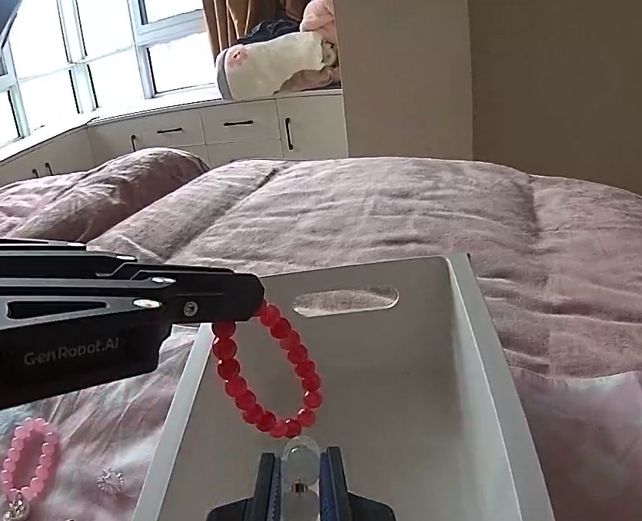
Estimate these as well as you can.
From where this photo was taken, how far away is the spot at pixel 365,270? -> 34 centimetres
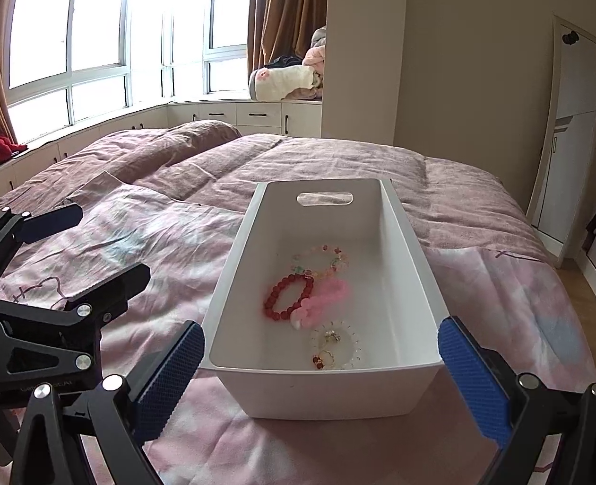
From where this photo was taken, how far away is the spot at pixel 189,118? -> 205 centimetres
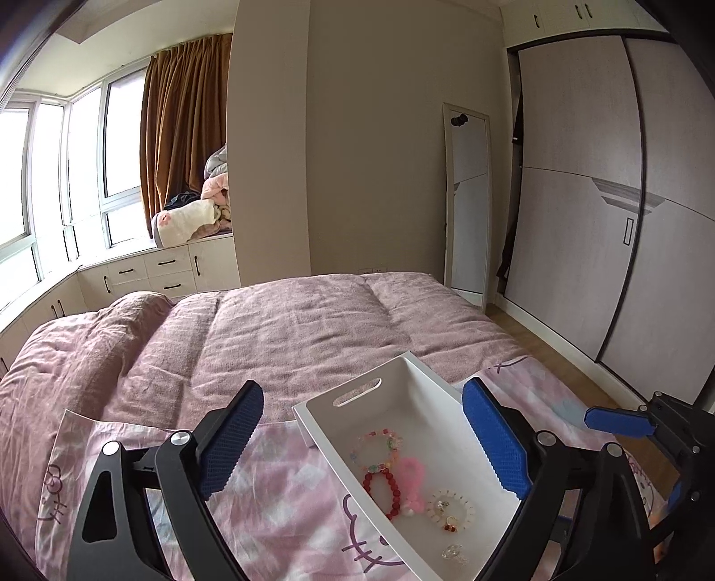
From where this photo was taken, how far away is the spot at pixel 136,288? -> 141 centimetres
